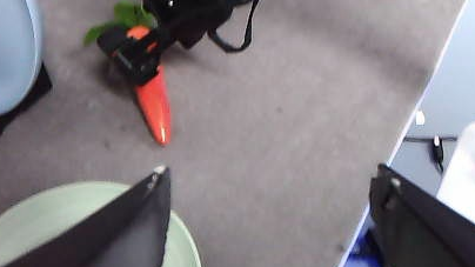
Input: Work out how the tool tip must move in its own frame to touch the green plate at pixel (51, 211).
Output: Left by 7.8 inches, then down by 8.2 inches, then forward by 11.5 inches
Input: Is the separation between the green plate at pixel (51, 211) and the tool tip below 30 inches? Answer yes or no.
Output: Yes
